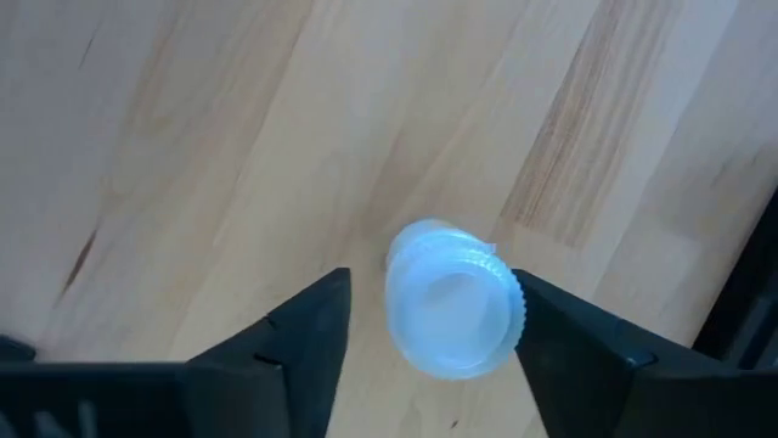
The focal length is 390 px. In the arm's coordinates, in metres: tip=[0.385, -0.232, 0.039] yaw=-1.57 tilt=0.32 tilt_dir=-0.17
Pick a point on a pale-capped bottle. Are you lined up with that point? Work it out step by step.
Pale-capped bottle: at (452, 298)
Going straight down, the gripper lands at: (429, 291)
Gap right in the image ≈ 0.003 m
Gap up in the image ≈ 0.001 m
Image right, in the arm's axes = (cos(yaw), sin(yaw)) = (cos(-1.57), sin(-1.57)) = (0.001, -1.000)
Image up, in the arm's axes = (-sin(yaw), cos(yaw)) = (1.000, 0.001)
Move = gap right × image right + gap up × image up = 0.003 × (0.001, -1.000) + 0.001 × (1.000, 0.001) = (0.001, -0.003) m
New position = tip + move = (0.385, -0.232) + (0.001, -0.003) = (0.386, -0.235) m
Distance to move = √(0.001² + (-0.003)²) = 0.003 m
Lined up (within 0.02 m)? 0.003 < 0.02, so yes
